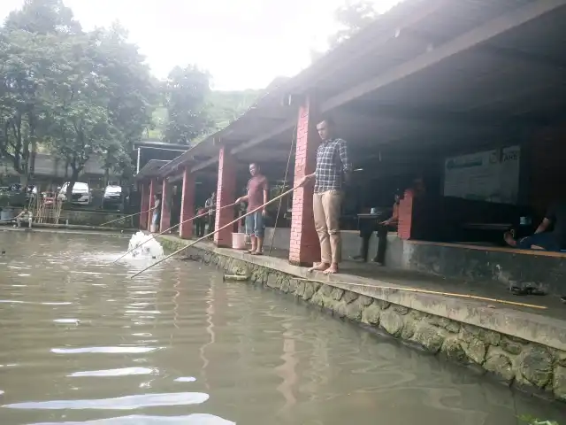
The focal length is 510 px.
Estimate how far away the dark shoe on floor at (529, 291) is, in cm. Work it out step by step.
Edge pixels: (510, 290), (543, 291)
True size ≈ 33.4 cm
Apparent size = sqrt((543 - 510)^2 + (291 - 290)^2) = 33 px
Depth = focal length * true size / apparent size = 510 * 33.4 / 33 = 516.2 cm
